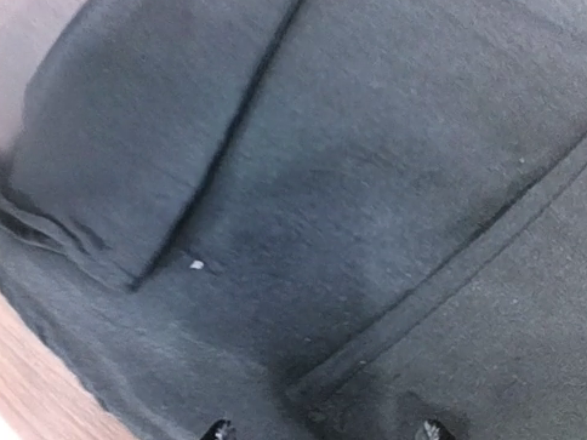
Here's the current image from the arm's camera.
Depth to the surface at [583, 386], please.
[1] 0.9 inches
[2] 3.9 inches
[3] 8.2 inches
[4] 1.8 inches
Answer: 2
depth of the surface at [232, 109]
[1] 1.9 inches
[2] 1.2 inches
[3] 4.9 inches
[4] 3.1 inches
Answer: 3
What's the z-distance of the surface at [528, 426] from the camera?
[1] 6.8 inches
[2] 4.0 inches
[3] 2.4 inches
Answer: 2
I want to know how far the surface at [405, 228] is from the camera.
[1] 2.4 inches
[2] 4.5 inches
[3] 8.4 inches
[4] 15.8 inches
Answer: 2
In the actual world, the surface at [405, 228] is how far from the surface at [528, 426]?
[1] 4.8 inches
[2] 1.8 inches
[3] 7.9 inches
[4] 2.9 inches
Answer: 4
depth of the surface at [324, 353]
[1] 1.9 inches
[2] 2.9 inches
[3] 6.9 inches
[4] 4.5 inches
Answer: 4
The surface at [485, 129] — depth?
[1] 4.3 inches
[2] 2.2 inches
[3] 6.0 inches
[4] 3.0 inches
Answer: 1
